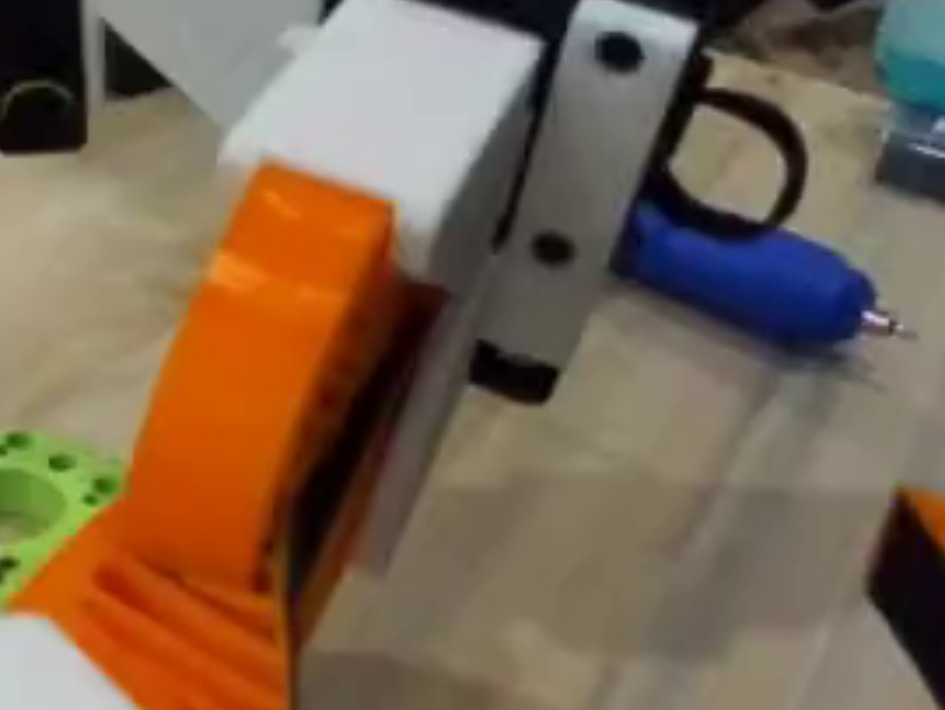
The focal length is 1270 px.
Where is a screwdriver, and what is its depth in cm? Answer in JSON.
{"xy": [771, 285], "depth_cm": 56.4}
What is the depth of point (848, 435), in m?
0.53
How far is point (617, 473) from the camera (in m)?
0.49
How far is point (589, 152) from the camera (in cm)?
20.5
